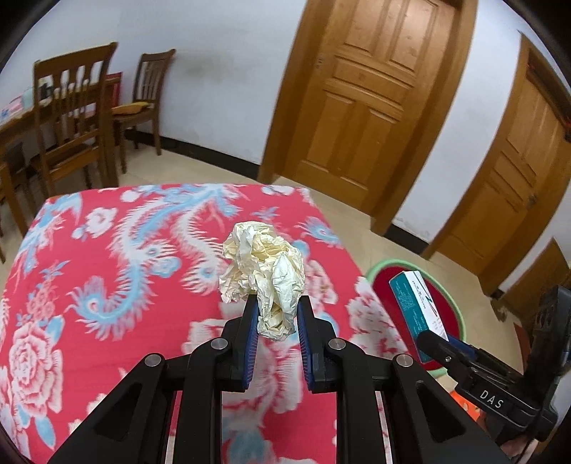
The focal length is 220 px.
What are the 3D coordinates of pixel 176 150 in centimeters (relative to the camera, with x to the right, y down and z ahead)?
(-92.7, -71.1, 164.4)

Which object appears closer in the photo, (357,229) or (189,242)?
(189,242)

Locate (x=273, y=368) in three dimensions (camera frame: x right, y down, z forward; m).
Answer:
(-0.011, 0.133, 0.185)

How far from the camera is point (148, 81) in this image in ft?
3.94

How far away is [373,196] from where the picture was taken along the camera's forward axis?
1547 millimetres

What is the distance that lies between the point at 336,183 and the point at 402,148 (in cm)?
56.3

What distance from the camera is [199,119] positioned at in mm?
1426

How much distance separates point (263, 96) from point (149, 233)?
1.29 meters

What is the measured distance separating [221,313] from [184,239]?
12.2cm

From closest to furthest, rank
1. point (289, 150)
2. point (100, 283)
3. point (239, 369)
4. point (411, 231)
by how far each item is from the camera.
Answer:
point (239, 369), point (100, 283), point (411, 231), point (289, 150)

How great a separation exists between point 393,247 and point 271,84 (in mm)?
1349

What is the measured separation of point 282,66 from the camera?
1.07 metres

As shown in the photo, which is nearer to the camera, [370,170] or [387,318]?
[387,318]

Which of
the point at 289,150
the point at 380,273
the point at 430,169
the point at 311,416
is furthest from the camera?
the point at 289,150

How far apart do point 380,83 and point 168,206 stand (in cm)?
145.6

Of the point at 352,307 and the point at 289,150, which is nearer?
the point at 352,307

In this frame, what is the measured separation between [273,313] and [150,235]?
24.3 centimetres

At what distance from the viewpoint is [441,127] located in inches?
36.72

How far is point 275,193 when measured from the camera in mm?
434

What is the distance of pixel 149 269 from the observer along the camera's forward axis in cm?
22.9

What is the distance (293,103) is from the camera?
1253mm

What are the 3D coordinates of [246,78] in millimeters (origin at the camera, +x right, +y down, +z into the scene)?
(-243, -1007, 1166)

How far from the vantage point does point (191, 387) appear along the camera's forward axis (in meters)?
0.05
